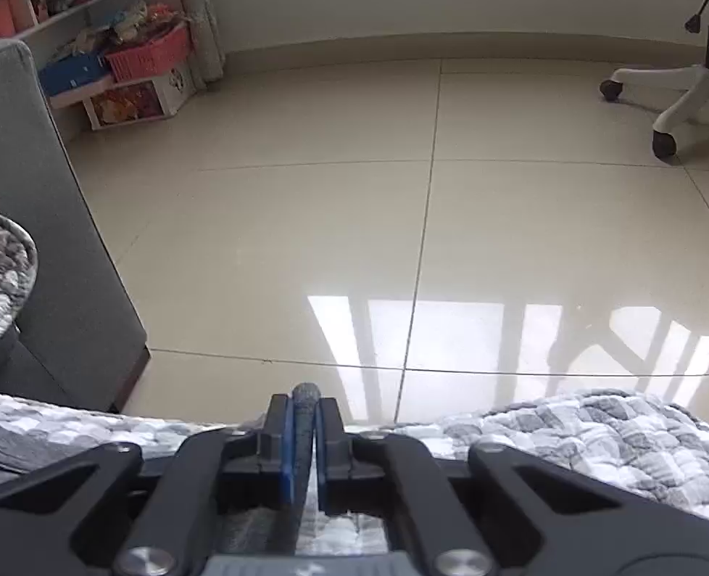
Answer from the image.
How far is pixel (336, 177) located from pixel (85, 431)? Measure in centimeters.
100 centimetres.
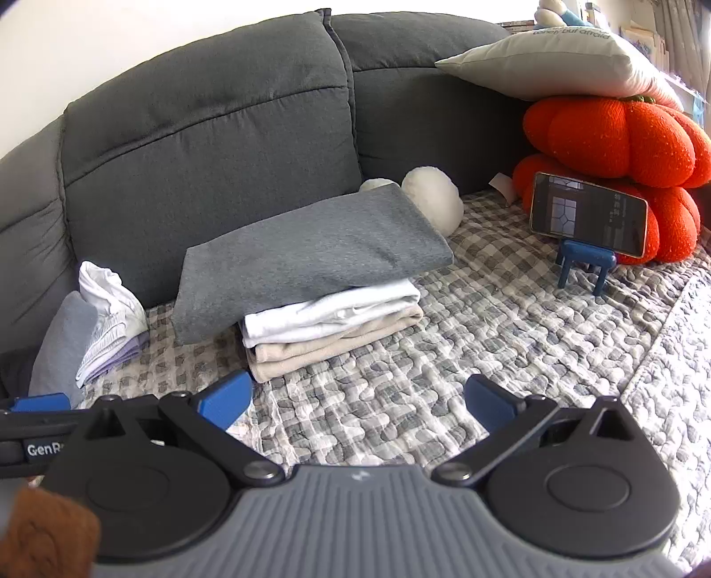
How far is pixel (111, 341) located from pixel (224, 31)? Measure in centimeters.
63 centimetres.
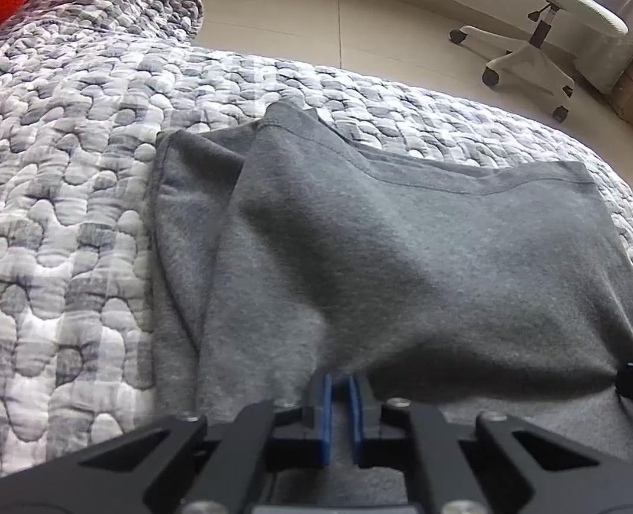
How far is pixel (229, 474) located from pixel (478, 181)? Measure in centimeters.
25 centimetres.
